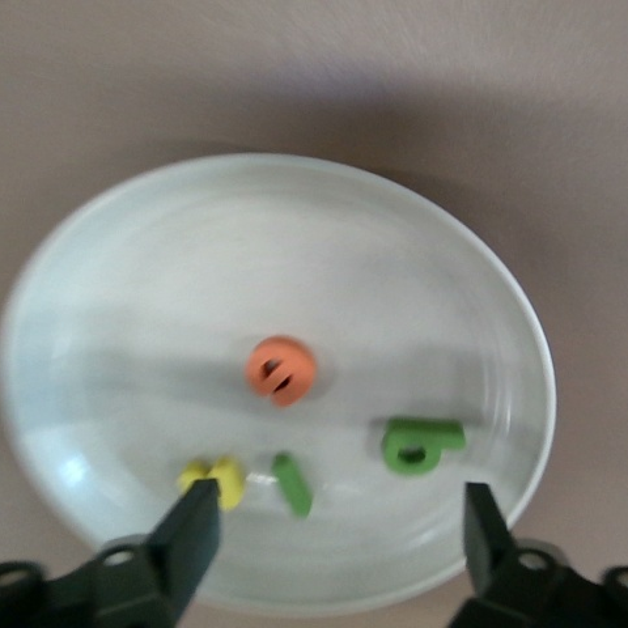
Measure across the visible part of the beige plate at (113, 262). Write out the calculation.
Physical size ≈ 19.8 cm
Edge pixels: (35, 253), (523, 512)
Size in pixels = √((523 − 35)² + (512 − 253)²) = 552 px
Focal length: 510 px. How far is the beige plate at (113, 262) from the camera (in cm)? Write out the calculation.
Distance from the camera = focal length × physical size / size in pixels = 510 × 19.8 / 552 = 18.3 cm
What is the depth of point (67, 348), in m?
0.188
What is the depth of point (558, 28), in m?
0.154
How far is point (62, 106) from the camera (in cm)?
16.6
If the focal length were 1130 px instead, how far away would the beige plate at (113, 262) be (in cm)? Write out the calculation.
Distance from the camera = focal length × physical size / size in pixels = 1130 × 19.8 / 552 = 40.5 cm
